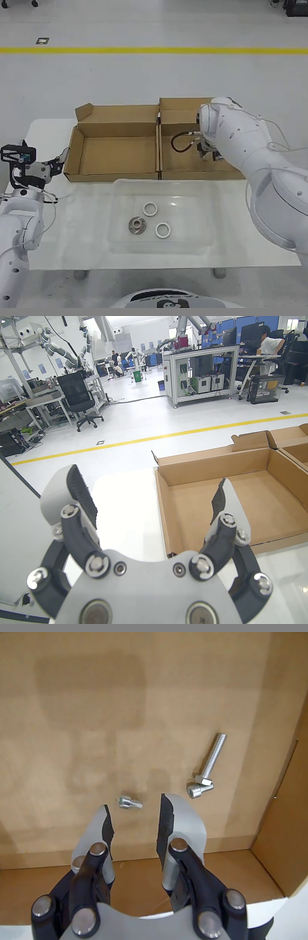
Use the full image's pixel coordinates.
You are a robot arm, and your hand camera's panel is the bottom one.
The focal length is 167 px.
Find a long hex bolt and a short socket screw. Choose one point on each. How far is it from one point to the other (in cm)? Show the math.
Long hex bolt: pixel (212, 757), depth ≈ 12.8 cm
Short socket screw: pixel (130, 803), depth ≈ 14.7 cm
Gap in the image plane ≈ 7.5 cm
Depth gap = 14.7 - 12.8 = 1.9 cm
Distance = sqrt(gap in the image plane^2 + depth gap^2) = sqrt(7.5^2 + 1.9^2) = 7.7 cm
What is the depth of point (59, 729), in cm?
11.6
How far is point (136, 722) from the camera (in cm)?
11.8
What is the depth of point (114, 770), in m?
0.136
